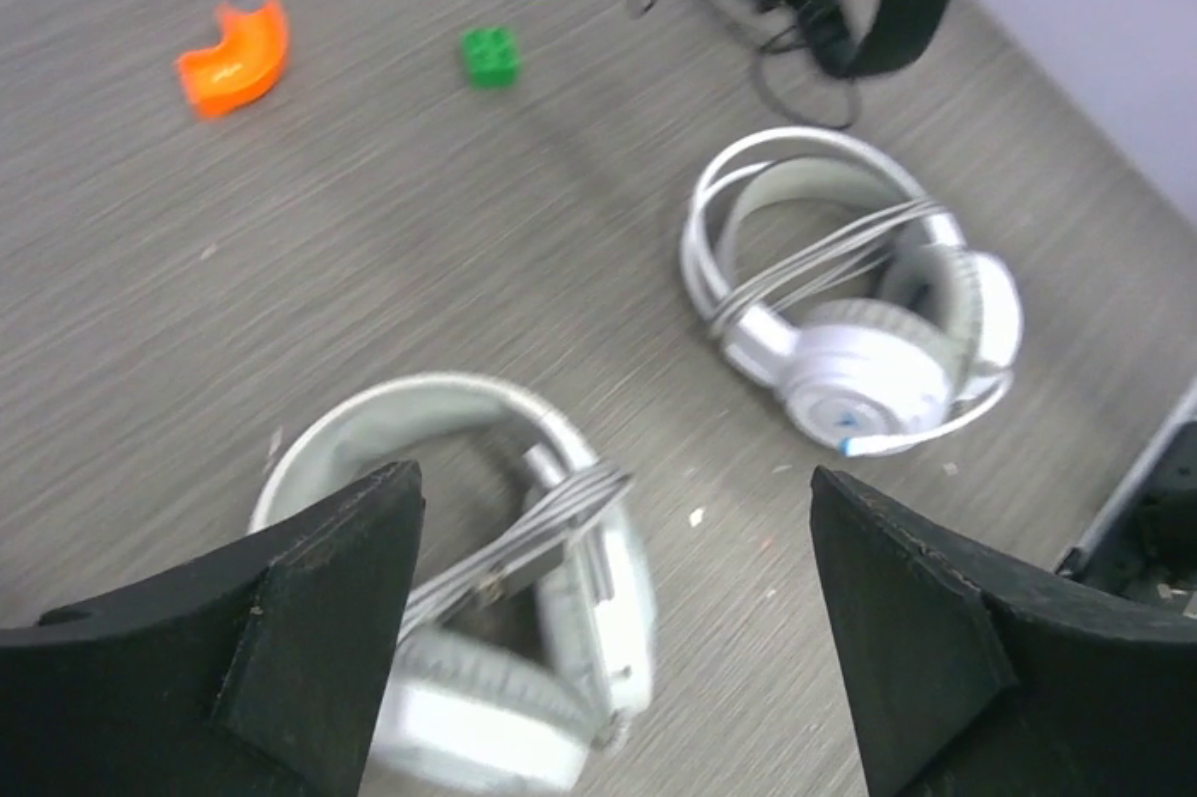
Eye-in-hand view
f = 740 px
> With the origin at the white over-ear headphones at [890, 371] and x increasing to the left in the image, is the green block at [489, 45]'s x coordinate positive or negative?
positive
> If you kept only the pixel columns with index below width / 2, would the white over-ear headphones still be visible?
no
